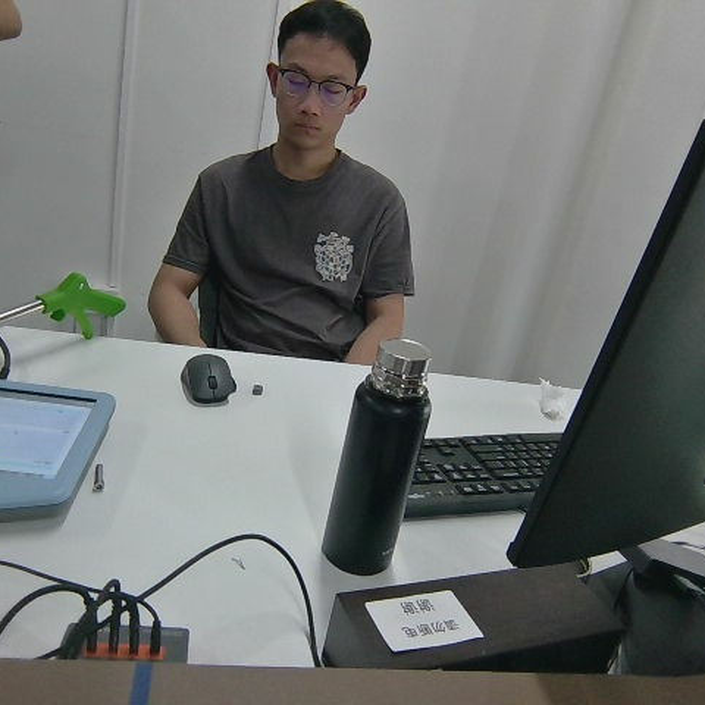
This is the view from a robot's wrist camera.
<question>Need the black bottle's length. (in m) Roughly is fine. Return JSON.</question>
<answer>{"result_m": 0.23}</answer>
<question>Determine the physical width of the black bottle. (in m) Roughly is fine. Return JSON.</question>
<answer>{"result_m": 0.07}</answer>
